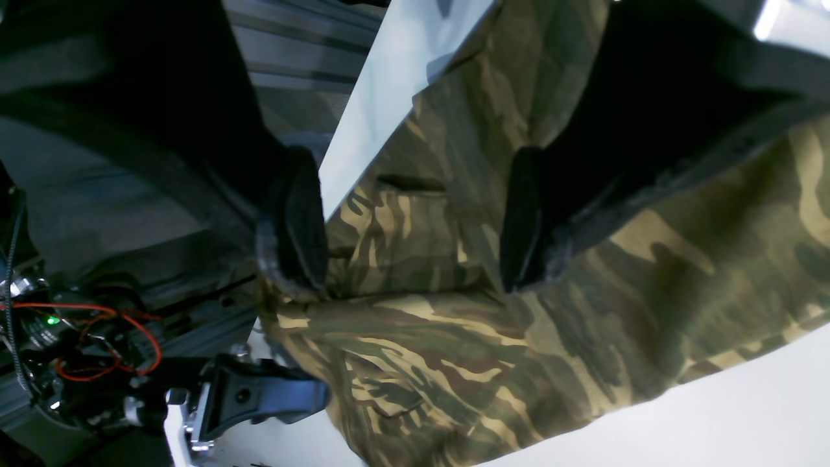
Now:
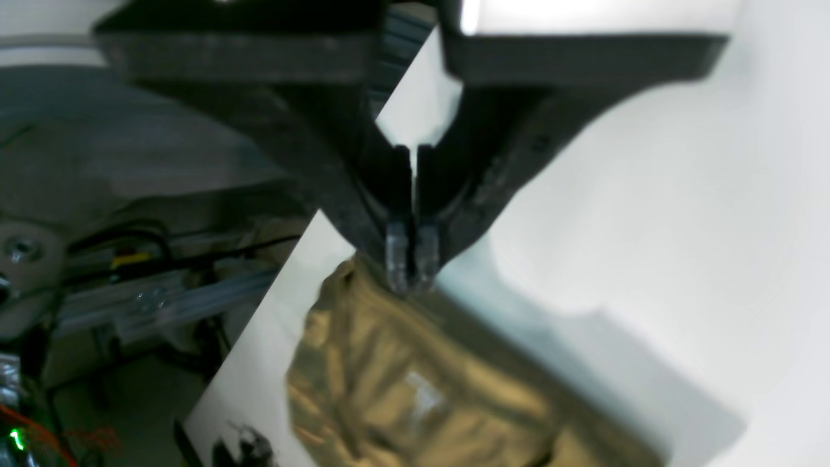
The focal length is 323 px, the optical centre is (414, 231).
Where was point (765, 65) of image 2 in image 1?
out of view
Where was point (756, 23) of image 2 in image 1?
out of view
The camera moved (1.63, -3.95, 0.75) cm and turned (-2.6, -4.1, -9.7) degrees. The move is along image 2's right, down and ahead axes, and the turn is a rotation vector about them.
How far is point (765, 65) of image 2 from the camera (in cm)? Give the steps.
Match in image 1: out of view, so can't triangulate
Estimated depth ≈ 11.2 cm
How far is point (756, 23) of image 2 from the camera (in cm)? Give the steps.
Match in image 1: out of view, so can't triangulate
Estimated depth ≈ 11.0 cm
